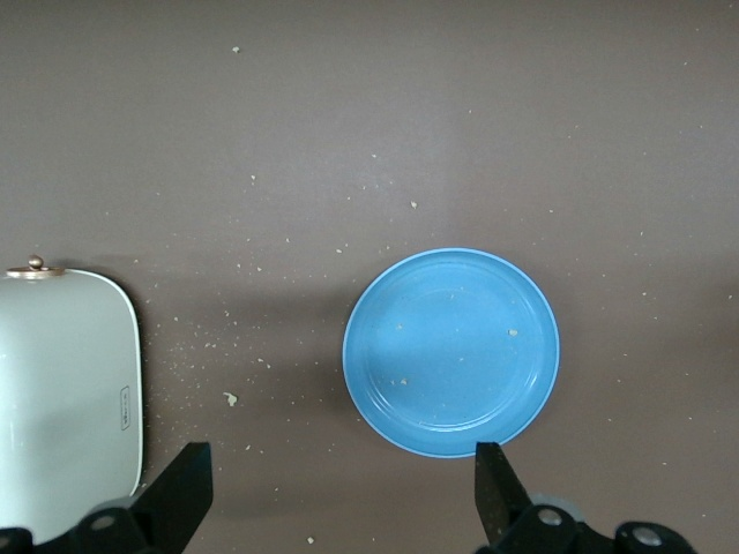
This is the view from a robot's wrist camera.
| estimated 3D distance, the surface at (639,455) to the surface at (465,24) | 452 millimetres |
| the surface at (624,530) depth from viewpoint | 98 millimetres |
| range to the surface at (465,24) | 398 millimetres |
